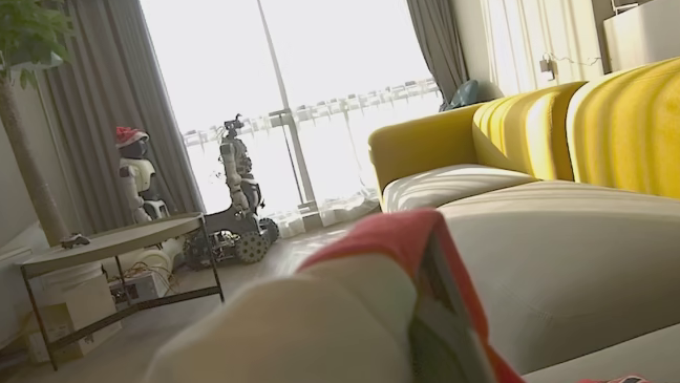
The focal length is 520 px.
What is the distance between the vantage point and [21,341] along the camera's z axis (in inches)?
93.93

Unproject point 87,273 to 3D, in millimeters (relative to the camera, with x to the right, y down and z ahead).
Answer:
(-1144, 370, 2538)

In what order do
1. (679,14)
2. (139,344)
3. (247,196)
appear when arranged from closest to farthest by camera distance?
(679,14), (139,344), (247,196)

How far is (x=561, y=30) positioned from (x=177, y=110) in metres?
2.874

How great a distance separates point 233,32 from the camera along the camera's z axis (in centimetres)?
405.2

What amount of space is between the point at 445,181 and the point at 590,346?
1509 mm

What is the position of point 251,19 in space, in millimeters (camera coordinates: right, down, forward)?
(-683, -1335, 4047)

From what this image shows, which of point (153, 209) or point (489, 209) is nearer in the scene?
point (489, 209)

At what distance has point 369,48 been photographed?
4.066 meters

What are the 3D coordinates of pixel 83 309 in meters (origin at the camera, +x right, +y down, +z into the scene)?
(-1.108, 0.507, 2.429)

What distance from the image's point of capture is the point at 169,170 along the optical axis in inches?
154.63

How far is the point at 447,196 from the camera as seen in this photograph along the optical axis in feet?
6.339

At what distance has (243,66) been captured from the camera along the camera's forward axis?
406.9cm

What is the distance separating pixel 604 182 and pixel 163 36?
3.501 m

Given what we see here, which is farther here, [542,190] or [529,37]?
[529,37]

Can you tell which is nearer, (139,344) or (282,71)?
(139,344)

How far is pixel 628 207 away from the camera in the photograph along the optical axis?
45.17 inches

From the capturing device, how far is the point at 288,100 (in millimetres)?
4084

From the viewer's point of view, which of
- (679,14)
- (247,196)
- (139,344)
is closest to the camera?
(679,14)

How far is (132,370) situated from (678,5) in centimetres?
230.7

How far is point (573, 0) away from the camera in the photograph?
6.924ft

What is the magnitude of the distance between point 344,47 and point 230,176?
4.544ft

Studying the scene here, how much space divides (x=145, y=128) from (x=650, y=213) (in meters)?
3.563
